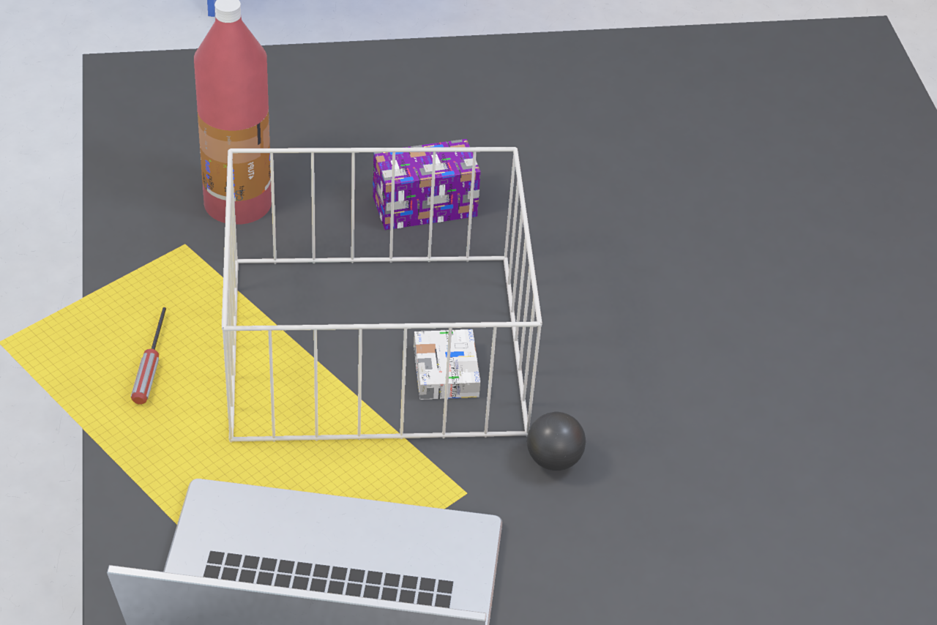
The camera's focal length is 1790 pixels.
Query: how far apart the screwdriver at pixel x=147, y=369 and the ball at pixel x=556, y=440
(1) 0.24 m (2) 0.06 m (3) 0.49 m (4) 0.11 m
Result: 3
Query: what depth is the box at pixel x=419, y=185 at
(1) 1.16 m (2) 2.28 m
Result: 2
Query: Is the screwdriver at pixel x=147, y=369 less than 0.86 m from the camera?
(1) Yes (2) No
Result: 2
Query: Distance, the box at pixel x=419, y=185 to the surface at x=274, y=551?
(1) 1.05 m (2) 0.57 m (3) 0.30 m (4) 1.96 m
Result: 2
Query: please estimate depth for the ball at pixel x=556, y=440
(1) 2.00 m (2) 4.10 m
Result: 1
